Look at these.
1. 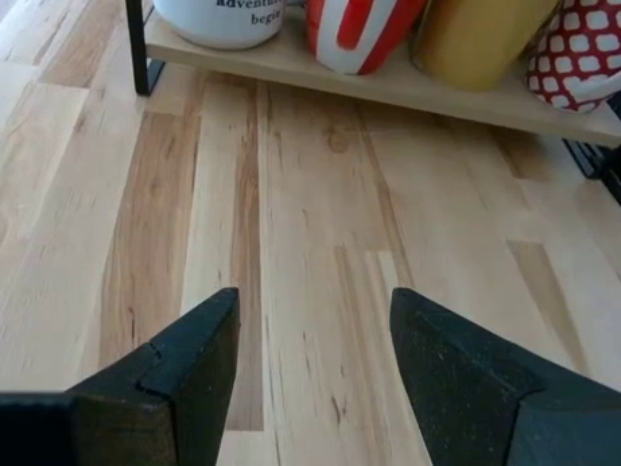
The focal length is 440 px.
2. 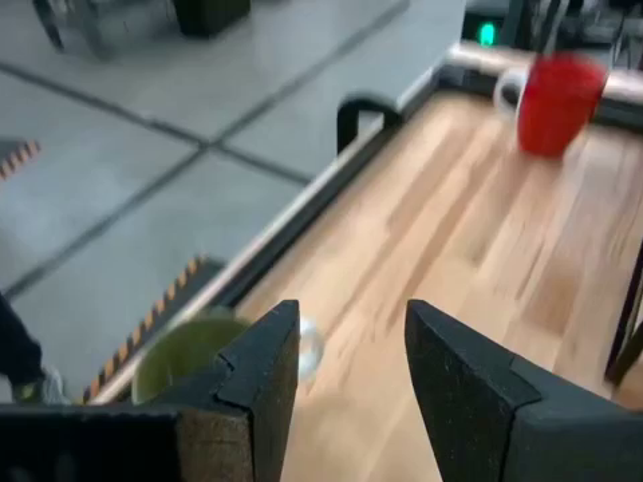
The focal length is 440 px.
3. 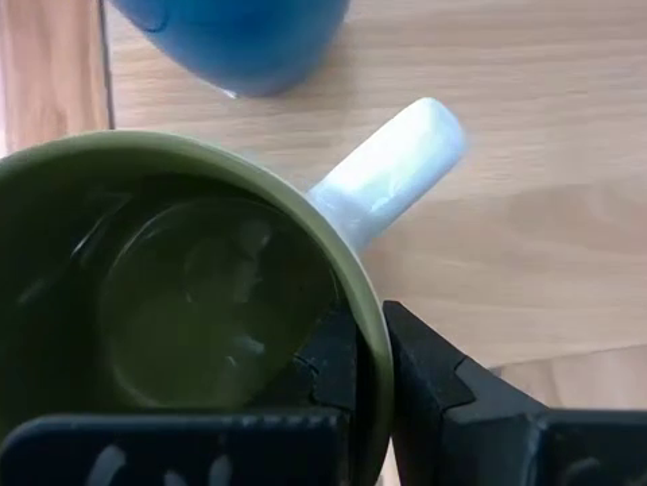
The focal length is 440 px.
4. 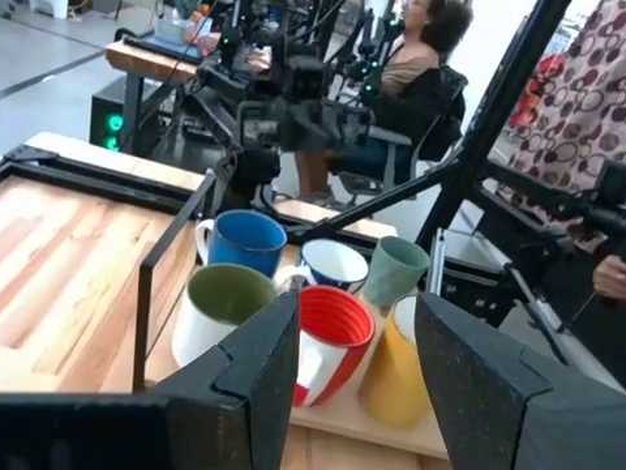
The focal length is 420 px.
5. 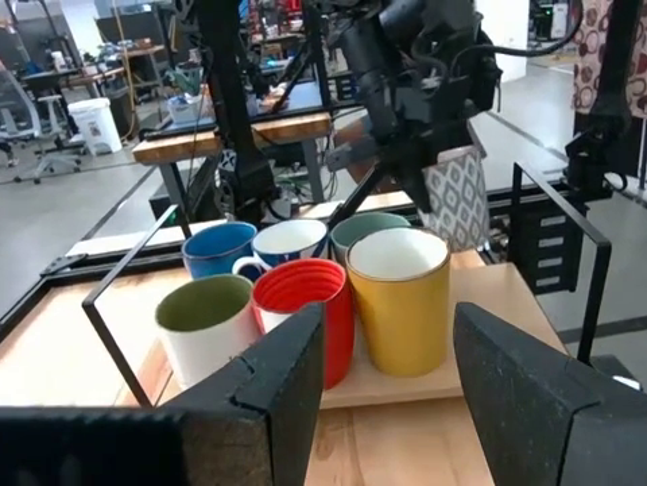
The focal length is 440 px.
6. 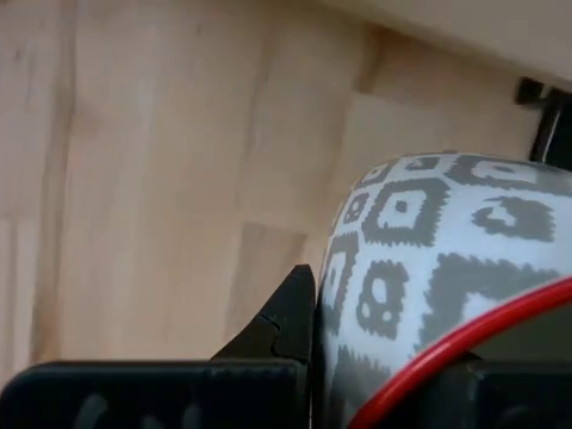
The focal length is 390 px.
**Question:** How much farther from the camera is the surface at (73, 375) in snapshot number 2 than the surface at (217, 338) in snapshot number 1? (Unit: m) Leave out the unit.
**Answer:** 1.276

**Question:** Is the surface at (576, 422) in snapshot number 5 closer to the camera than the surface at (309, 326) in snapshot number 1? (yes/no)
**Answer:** yes

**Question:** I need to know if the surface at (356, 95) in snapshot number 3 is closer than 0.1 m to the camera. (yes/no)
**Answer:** no

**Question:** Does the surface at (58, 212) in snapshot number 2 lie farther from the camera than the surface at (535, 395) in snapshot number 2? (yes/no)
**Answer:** yes

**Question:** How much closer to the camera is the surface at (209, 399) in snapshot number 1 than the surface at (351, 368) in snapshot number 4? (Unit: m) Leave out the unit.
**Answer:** 0.337

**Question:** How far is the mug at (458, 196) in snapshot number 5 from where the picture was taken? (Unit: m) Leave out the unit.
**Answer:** 0.461

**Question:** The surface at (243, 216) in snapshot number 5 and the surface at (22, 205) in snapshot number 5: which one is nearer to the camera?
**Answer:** surface at (243, 216) in snapshot number 5

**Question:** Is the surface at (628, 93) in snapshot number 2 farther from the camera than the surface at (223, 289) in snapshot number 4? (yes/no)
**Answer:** yes

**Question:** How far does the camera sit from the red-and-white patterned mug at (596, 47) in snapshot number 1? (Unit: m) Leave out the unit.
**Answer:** 0.334

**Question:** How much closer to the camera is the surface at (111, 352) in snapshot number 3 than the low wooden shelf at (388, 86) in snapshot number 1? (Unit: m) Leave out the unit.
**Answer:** 0.215

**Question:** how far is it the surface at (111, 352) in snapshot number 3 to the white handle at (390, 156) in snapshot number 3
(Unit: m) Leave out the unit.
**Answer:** 0.099

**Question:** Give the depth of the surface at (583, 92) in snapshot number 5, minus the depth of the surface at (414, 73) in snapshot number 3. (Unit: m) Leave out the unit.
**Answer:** 2.586

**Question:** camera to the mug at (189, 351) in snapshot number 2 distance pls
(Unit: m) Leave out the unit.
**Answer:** 0.317

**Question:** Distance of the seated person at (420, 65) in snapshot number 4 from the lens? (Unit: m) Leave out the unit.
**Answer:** 2.037

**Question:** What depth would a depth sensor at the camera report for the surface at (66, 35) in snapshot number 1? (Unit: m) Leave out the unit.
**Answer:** 0.365

